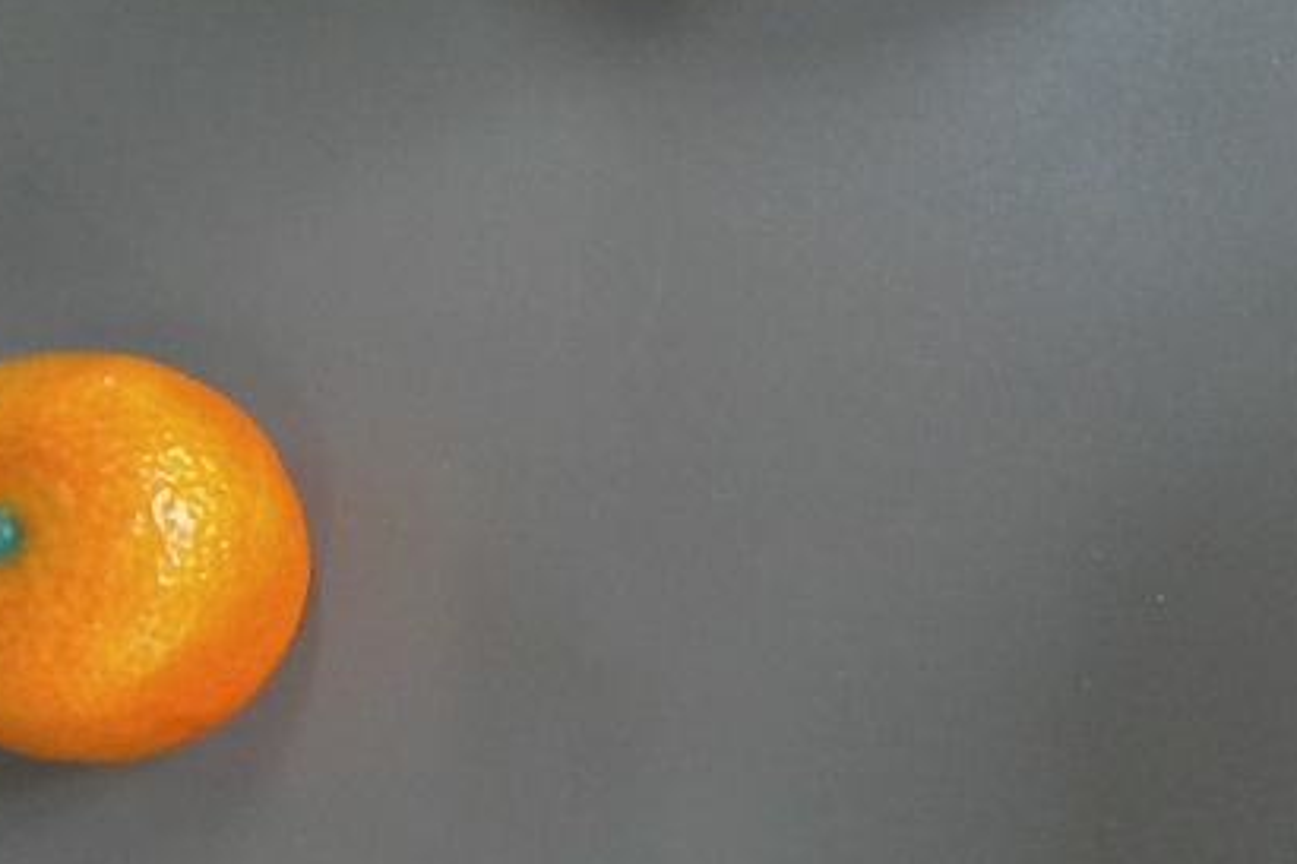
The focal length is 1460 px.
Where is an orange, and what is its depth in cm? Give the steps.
Location: (80, 536)
Edge pixels: (80, 352), (80, 757)
Apparent size = 757 - 352 = 405 px
True size: about 6.8 cm
Depth = focal length * true size / apparent size = 1460 * 6.8 / 405 = 24.5 cm
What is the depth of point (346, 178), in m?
0.30
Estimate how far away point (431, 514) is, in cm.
28.8
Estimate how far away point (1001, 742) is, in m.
0.28
